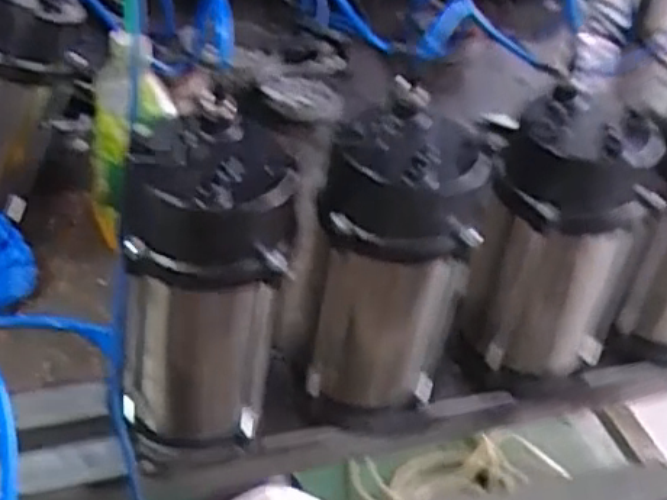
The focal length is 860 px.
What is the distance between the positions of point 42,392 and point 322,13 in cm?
79.1

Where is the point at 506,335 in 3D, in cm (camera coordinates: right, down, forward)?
(14.6, 7.2, 72.2)

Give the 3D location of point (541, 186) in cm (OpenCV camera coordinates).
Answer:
(16.4, -5.0, 67.4)

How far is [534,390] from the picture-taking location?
77.4cm

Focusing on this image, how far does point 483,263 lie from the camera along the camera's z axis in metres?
0.733

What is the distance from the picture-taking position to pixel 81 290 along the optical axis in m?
0.827

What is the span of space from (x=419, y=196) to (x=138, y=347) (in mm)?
238

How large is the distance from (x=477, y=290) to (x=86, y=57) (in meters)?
0.408

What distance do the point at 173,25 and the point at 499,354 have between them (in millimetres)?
684

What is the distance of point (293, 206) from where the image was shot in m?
0.557

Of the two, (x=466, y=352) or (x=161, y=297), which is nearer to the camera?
(x=161, y=297)

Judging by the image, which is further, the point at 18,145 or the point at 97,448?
the point at 18,145

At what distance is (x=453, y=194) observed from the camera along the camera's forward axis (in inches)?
22.85

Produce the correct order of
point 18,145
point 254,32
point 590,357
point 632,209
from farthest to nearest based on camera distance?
point 254,32
point 18,145
point 590,357
point 632,209

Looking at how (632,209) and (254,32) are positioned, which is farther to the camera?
(254,32)

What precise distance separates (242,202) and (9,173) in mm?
449

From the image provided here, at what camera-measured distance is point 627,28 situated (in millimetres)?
1339

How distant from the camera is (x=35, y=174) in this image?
89.2 cm

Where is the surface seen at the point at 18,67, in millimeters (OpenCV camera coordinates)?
(-262, -152, 713)

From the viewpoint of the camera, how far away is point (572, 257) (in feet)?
2.210

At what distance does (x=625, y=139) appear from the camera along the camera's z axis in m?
0.651

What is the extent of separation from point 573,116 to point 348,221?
20.1 cm

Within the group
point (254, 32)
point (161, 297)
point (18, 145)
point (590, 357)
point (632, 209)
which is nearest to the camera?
point (161, 297)
